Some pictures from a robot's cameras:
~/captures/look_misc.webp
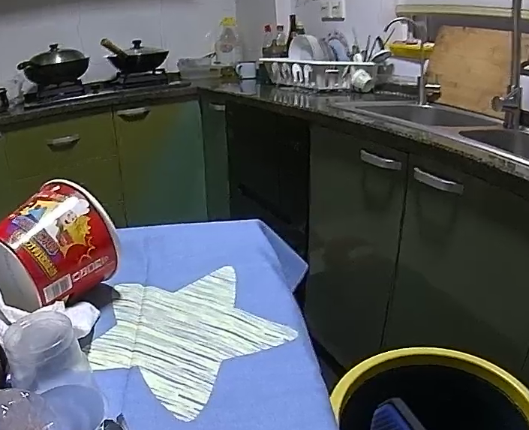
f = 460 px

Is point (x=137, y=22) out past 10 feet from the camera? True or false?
false
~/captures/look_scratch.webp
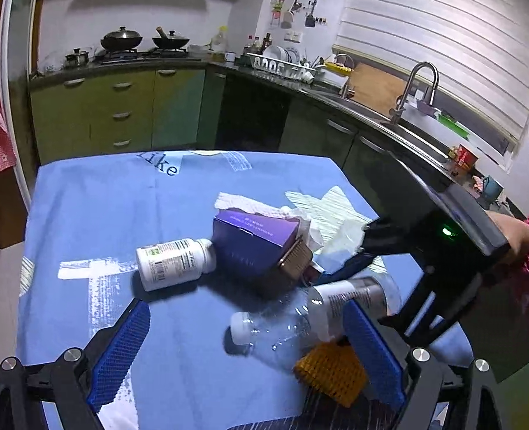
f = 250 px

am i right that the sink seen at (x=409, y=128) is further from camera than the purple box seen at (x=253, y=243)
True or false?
true
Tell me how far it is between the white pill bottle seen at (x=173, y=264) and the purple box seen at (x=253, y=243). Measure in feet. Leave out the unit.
0.3
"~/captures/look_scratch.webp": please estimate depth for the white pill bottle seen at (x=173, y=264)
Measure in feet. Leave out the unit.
0.8
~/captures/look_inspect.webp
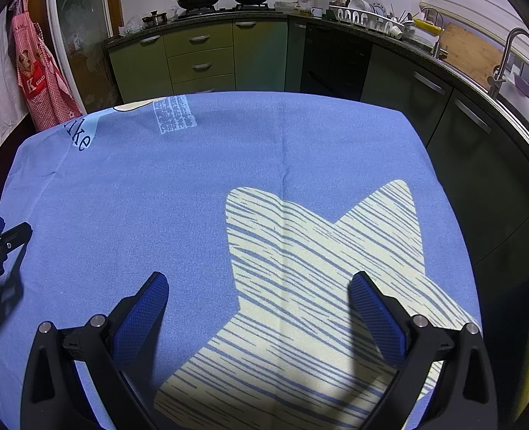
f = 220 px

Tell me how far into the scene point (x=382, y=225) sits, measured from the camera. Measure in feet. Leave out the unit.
0.5
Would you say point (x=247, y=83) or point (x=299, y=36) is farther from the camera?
point (x=247, y=83)
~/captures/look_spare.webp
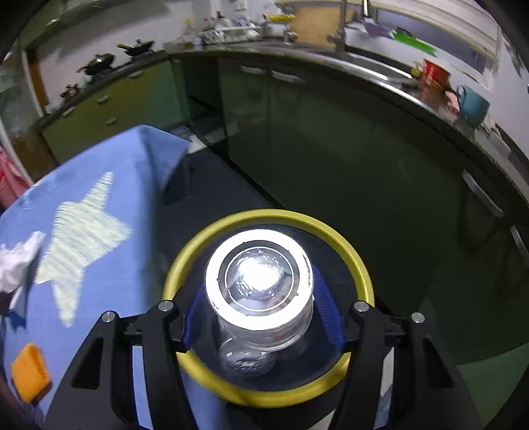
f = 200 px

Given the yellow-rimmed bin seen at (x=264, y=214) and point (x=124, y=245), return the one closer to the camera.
point (x=124, y=245)
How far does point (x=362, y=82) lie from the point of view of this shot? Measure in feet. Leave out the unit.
1.2
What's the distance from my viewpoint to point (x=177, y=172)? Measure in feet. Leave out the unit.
1.5
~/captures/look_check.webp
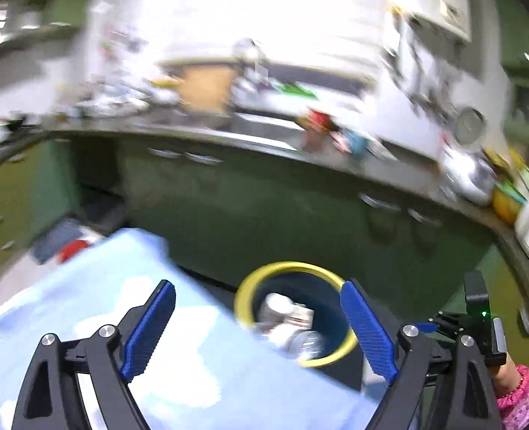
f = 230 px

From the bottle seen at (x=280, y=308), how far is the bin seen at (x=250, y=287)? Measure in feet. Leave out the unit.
0.3
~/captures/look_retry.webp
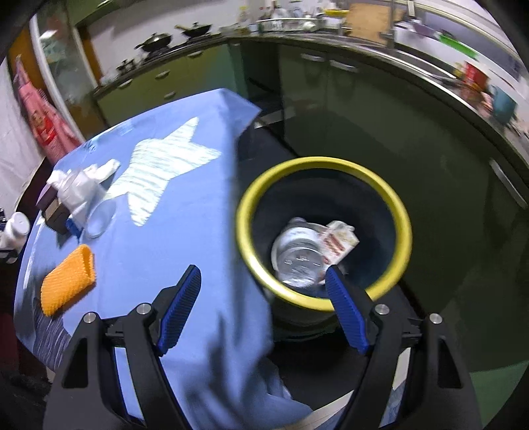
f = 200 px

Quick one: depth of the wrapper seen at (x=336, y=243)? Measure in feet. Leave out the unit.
1.1
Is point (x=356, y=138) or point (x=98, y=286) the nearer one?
point (x=98, y=286)
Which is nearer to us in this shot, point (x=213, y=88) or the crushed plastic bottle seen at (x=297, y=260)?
crushed plastic bottle seen at (x=297, y=260)
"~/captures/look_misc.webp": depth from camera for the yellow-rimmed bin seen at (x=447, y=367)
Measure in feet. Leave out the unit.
1.5
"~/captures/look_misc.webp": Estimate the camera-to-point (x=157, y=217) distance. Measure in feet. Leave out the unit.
6.9
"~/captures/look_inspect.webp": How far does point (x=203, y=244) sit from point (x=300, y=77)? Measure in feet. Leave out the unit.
4.9
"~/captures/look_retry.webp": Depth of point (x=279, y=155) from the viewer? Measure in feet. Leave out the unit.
4.3
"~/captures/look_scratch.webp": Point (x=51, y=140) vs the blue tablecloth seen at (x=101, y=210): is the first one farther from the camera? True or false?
true
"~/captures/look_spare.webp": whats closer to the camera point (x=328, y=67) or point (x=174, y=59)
point (x=328, y=67)
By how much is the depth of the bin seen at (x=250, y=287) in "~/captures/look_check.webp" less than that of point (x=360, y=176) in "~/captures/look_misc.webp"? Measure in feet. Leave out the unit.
2.4
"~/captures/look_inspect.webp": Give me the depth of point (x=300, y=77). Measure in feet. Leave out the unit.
4.1
